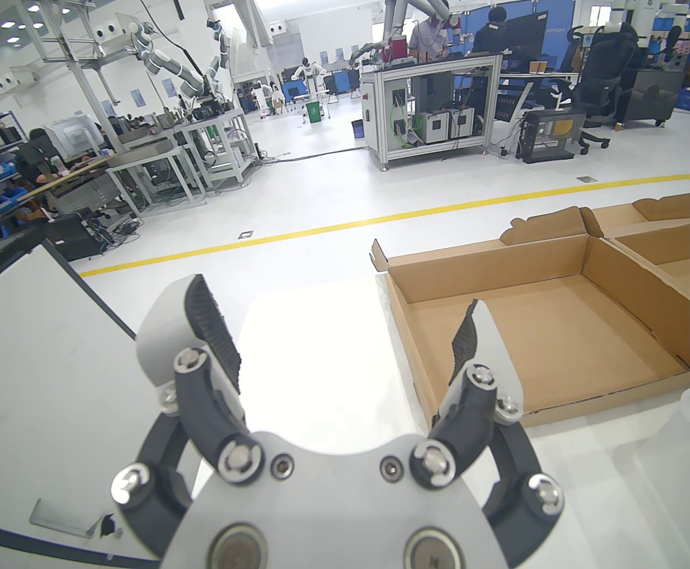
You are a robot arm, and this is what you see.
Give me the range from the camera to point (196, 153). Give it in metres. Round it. 3.13 metres.
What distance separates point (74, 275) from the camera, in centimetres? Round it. 44 centimetres.
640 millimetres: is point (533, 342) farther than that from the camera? No.
